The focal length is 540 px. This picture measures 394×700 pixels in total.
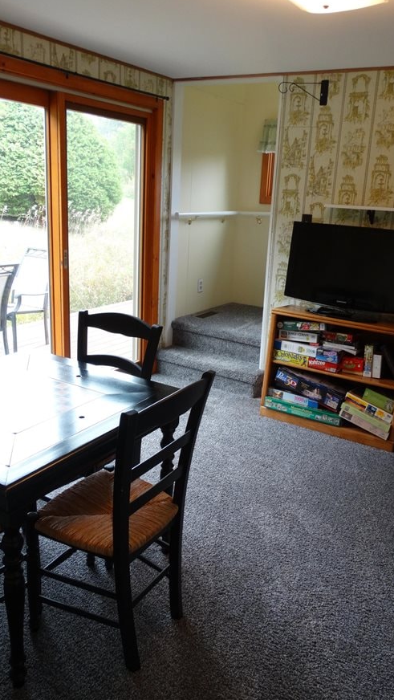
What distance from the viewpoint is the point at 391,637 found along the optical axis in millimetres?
1975

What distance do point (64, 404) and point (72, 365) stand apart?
440mm

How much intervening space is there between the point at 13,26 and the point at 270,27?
4.60 feet

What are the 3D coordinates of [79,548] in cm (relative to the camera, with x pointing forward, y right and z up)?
(169, -36, -61)

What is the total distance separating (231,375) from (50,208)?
182 cm

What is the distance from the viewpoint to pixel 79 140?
3.62 m

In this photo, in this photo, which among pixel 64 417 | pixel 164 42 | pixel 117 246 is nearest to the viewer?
pixel 64 417

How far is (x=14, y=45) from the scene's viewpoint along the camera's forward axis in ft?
9.80

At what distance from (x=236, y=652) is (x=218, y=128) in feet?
14.6

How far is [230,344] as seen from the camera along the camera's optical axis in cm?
454

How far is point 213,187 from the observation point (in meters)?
5.12

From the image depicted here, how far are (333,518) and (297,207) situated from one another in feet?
7.34

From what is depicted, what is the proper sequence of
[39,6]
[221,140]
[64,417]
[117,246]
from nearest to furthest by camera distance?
[64,417], [39,6], [117,246], [221,140]

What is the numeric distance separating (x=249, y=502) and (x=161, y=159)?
9.15ft

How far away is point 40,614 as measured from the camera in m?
1.92

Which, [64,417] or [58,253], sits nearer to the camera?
[64,417]

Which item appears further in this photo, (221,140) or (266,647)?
(221,140)

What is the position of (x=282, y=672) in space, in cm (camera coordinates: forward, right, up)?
(179, 28, -106)

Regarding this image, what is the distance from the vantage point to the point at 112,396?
205 cm

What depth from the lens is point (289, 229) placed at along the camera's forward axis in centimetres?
397

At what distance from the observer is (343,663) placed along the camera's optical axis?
1843 mm

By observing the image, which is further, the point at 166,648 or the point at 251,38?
the point at 251,38

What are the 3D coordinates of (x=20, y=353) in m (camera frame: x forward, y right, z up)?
(2.48, -0.81, -0.02)
